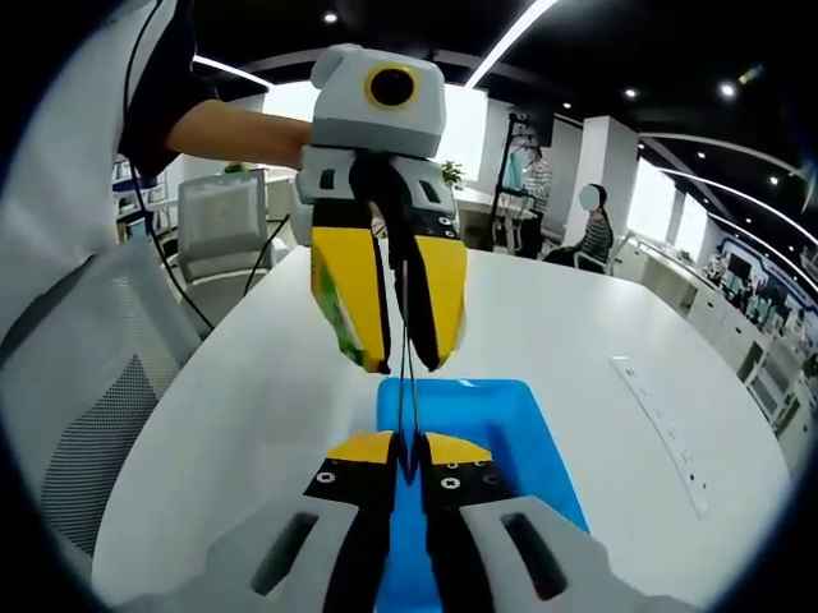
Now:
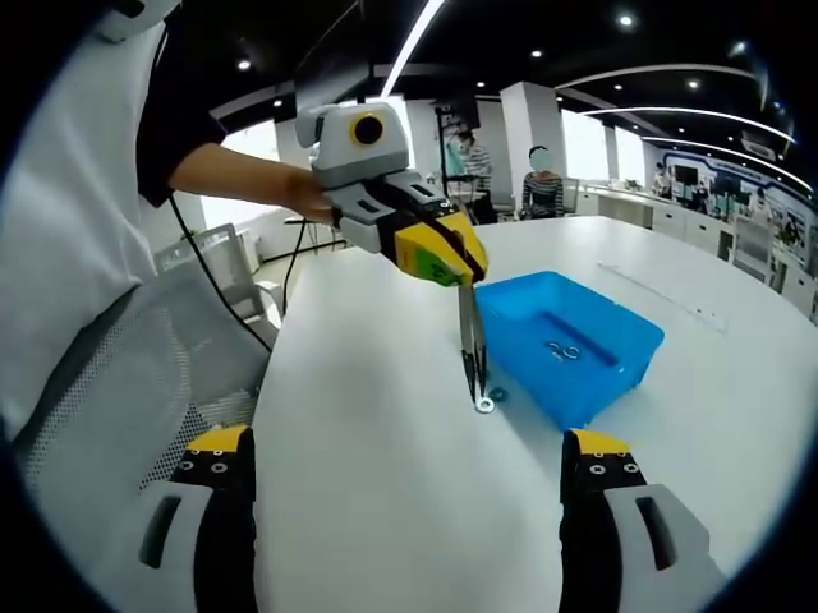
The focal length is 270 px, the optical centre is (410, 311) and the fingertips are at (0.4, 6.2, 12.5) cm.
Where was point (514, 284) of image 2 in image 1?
[465, 389]
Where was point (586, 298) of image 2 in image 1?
[539, 435]
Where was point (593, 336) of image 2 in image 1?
[523, 476]
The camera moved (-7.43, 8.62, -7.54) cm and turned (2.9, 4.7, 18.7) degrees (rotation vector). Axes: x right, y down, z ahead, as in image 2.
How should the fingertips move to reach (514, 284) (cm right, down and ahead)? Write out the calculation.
Same point in image 1: (465, 389)
Lens distortion: small
Without the rotation = (465, 389) rotated by (-2.9, -4.7, -18.7) degrees = (467, 384)
Parallax in y = 384 - 284 = 100 px
Pixels from centre = 384 - 311 = 73 px
Depth = (focal length * move down - pixels from centre * move ahead) / parallax = (270 * 8.62 - 73 * (-7.54)) / 100 = (2327.4 - (-550.42)) / 100 = 2877.82 / 100 = 28.8 cm
Right of the camera ≈ 11.7 cm
Down from the camera ≈ -3.1 cm
Offset = (right, down, depth) - fingertips = (11.7, -3.1, 28.8) - (0.4, 6.2, 12.5) = (11.3, -9.3, 16.3) cm
Would closing now pinch that exact spot? no
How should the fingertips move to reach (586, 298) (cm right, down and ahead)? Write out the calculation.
Same point in image 1: (539, 435)
Lens distortion: too large to triangulate
Depth ≈ 24.2 cm
Right of the camera ≈ 18.5 cm
Down from the camera ≈ -1.4 cm
Offset = (right, down, depth) - fingertips = (18.5, -1.4, 24.2) - (0.4, 6.2, 12.5) = (18.1, -7.6, 11.7) cm
Would closing now pinch that exact spot? no
